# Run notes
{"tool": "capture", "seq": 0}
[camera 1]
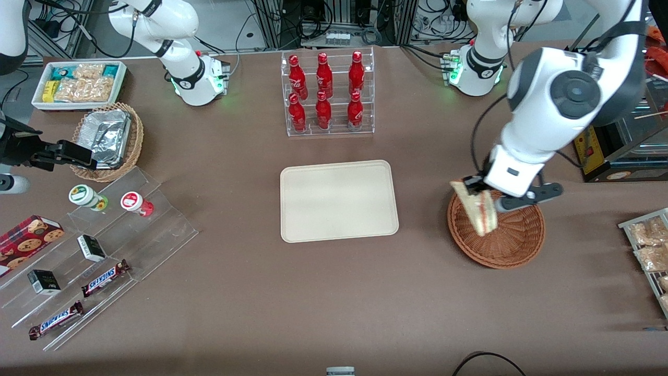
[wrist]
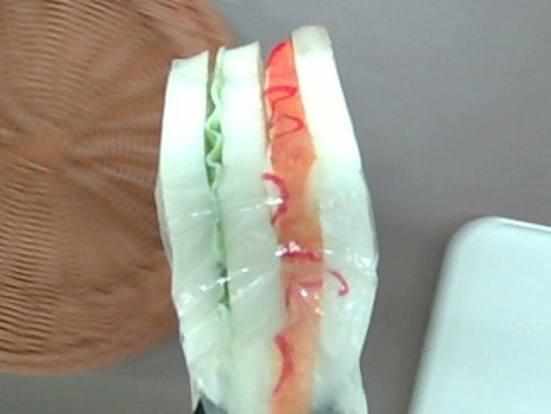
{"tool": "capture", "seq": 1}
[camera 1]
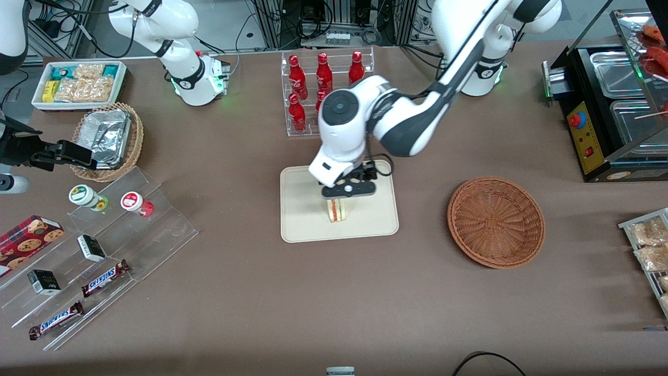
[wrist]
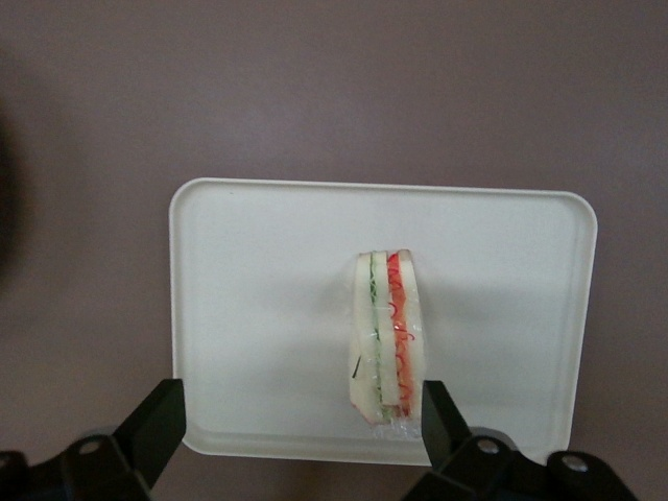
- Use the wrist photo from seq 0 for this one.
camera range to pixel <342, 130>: 15.5 centimeters.
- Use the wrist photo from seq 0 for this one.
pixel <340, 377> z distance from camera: 13.2 centimeters.
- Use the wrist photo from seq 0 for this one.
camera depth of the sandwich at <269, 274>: 13.9 centimeters.
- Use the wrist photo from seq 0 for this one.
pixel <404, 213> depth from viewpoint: 46.9 centimeters.
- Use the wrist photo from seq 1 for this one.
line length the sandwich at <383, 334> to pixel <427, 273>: 8.3 centimeters.
